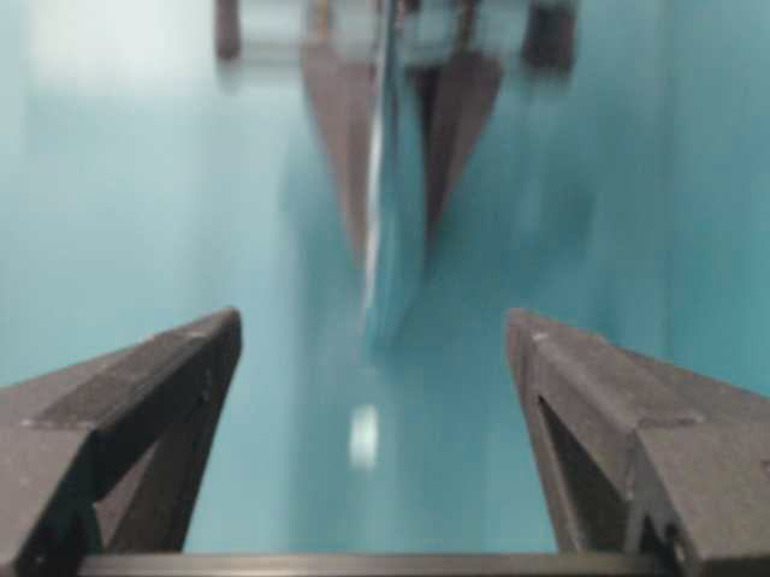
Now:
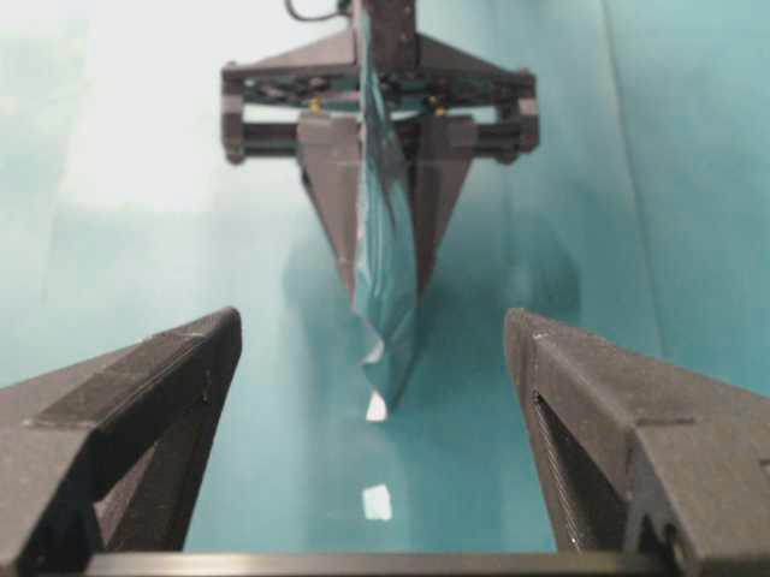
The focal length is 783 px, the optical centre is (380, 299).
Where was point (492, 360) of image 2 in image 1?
[495, 301]
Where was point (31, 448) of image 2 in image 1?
on the gripper
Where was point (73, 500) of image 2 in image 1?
on the gripper
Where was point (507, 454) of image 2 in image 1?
[499, 401]
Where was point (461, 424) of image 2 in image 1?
[457, 367]
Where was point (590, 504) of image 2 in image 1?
on the gripper
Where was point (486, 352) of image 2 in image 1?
[490, 293]
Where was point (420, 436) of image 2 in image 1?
[415, 377]
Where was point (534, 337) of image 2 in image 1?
on the gripper
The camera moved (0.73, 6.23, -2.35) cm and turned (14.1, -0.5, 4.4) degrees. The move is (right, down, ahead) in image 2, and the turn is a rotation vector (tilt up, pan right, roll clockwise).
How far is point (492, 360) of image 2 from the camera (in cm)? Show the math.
Match in image 1: (495, 301)
Lens distortion: small
With the camera's turn undone = (495, 301) rotated by (-14.1, 0.5, -4.4) degrees = (513, 488)
Shift in y = 488 − 360 = 128 px
Pixels from centre = 488 − 299 = 189 px
Depth = (focal length × move down − pixels from centre × move ahead) ÷ shift = (783 × 6.23 − 189 × (-2.35)) ÷ 128 = (4878.09 − (-444.15)) ÷ 128 = 5322.24 ÷ 128 = 41.6 cm
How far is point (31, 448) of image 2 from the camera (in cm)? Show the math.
Match in image 1: it moves with the camera, so can't triangulate
Estimated depth ≈ 8.7 cm
